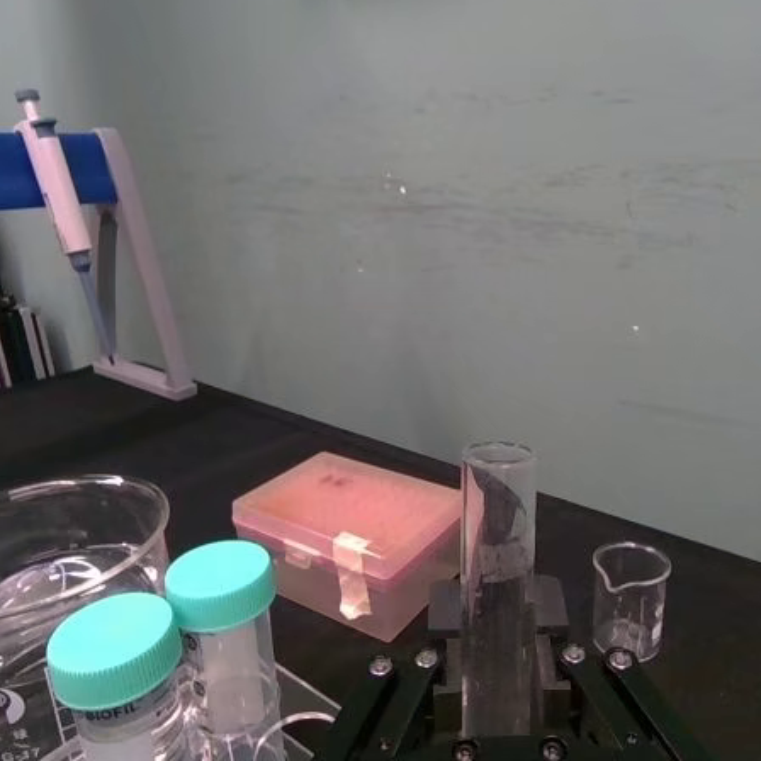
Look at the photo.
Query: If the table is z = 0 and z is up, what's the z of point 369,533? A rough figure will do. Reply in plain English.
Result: Point 369,533 is 5 cm above the table.
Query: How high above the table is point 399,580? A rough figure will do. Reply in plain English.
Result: Point 399,580 is 4 cm above the table.
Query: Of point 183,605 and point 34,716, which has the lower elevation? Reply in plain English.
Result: The one that's lower is point 34,716.
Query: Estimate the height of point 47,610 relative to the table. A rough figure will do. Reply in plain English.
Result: Measured up from the table, point 47,610 is at 12 cm.
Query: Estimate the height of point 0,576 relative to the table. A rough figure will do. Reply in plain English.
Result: Relative to the table, the height of point 0,576 is 9 cm.
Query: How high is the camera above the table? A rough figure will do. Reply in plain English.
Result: The lens's height over the table is 26 cm.
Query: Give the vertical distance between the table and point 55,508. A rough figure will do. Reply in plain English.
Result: Relative to the table, the height of point 55,508 is 11 cm.
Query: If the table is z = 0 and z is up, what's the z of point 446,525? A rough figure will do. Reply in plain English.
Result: Measured up from the table, point 446,525 is at 5 cm.
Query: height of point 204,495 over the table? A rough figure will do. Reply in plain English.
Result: Point 204,495 is 0 cm above the table.
